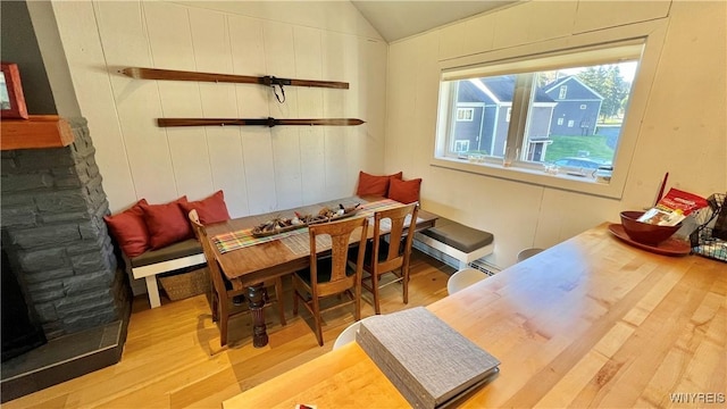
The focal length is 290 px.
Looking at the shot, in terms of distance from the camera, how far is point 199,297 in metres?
2.50

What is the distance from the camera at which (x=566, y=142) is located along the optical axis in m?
2.12

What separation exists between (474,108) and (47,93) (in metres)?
3.10

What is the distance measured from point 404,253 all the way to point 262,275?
109 cm

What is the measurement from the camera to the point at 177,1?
2.19 meters

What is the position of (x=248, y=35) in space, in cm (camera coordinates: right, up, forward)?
(-99, 145, 250)

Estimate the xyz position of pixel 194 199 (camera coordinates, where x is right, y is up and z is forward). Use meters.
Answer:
(-1.50, 0.05, 2.58)

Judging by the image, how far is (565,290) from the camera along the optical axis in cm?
112

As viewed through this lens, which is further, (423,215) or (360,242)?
(423,215)

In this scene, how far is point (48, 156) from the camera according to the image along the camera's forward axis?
1633 millimetres

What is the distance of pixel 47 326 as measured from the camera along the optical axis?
5.82 feet

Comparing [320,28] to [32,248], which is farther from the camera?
[320,28]

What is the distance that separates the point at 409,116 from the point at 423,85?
35cm

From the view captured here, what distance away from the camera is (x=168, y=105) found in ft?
7.63

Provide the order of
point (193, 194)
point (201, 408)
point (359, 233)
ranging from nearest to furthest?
point (201, 408), point (359, 233), point (193, 194)

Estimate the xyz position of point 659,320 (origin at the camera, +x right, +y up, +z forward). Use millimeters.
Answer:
(967, -380, 952)

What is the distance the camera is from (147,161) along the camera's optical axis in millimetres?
2338

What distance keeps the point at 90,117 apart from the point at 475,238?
309 cm

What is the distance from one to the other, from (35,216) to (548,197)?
3266 mm

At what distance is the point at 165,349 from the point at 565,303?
230 centimetres

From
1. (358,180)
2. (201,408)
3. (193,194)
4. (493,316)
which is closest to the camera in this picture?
(493,316)

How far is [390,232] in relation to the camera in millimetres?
2162

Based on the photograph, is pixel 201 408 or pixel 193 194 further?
pixel 193 194
